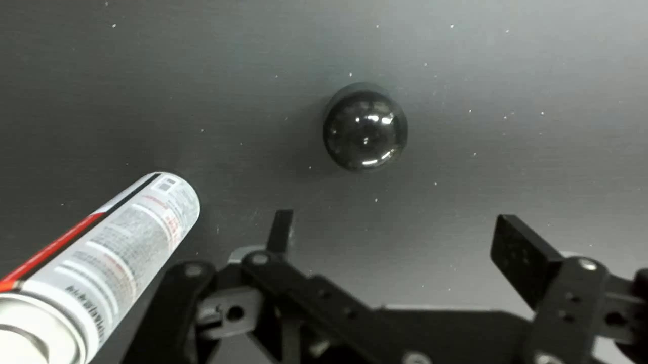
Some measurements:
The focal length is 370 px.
the spot at [275, 131] distance from the black cap at [366, 131]: 8.0 centimeters.
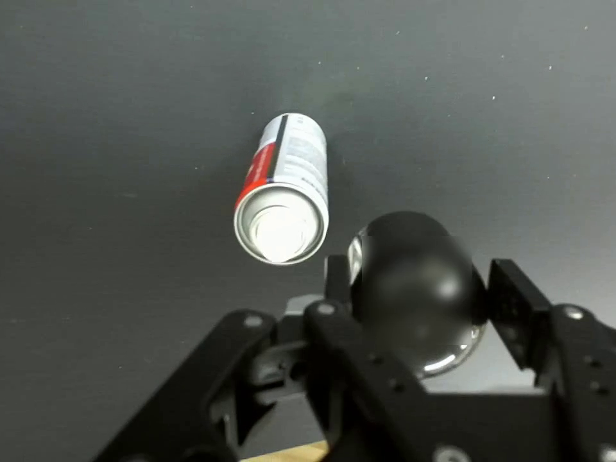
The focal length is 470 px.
the glossy black domed cap at [418, 276] distance from the spot at [509, 71]: 26.9 centimeters.
